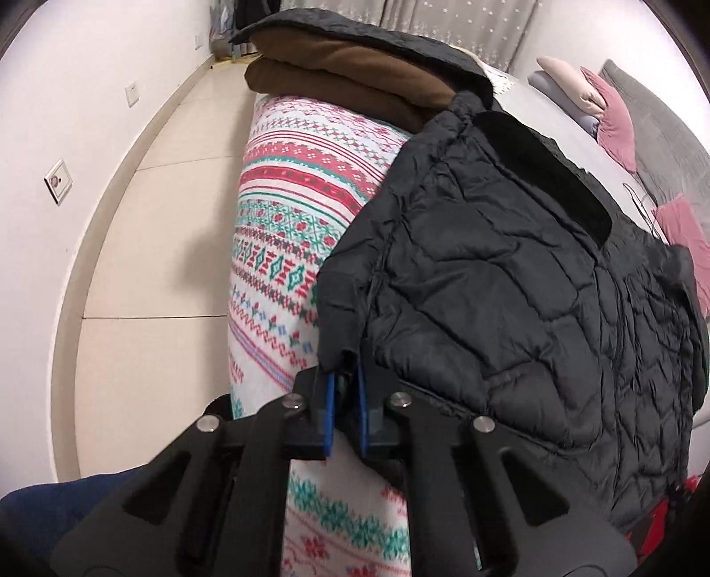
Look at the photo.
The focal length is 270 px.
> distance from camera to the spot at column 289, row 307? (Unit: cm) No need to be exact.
About 14cm
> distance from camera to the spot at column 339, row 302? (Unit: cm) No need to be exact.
About 11cm
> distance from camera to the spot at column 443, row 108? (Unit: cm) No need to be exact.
About 24cm
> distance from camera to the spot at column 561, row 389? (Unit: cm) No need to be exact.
About 11cm
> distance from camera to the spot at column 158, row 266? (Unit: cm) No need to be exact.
About 62cm
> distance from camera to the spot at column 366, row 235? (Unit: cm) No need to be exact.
About 14cm
